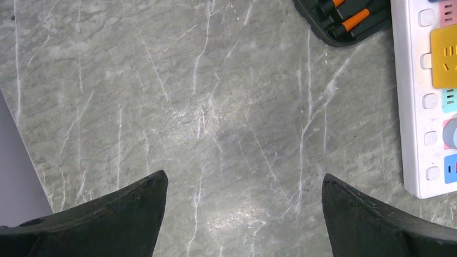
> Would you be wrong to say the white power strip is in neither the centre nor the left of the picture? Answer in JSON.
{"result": "no"}
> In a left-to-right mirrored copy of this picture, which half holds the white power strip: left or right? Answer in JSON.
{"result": "left"}
